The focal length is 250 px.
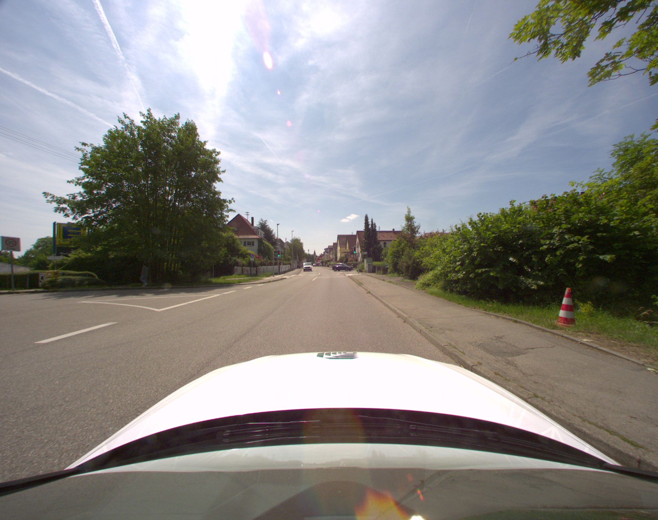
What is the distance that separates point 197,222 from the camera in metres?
18.7

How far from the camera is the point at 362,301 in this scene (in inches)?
374

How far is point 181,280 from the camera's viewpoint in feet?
71.0

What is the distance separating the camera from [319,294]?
11588mm

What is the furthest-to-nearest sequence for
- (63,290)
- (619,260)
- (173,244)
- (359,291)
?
(173,244) → (63,290) → (359,291) → (619,260)

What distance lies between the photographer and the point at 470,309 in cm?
666

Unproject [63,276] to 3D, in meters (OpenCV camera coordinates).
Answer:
(-20.00, 1.34, 18.19)

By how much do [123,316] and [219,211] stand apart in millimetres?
17131

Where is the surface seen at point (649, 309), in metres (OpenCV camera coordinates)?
(7.22, 1.14, 5.63)

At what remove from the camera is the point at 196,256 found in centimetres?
2362

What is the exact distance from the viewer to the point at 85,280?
61.0ft

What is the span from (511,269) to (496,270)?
0.75m

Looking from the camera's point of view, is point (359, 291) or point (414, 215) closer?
point (359, 291)

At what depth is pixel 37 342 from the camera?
16.8ft

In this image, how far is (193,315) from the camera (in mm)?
7565

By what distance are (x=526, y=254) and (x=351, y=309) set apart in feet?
18.9

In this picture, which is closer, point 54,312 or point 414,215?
point 54,312

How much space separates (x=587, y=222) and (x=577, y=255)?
49.3 inches

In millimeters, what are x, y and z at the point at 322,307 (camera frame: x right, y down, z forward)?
(-392, 1650, 8365)

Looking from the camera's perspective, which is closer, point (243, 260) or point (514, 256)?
point (514, 256)

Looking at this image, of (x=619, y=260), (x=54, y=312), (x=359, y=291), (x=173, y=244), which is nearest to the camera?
(x=619, y=260)

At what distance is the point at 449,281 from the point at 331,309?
5307 millimetres

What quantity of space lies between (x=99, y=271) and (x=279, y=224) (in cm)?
2169
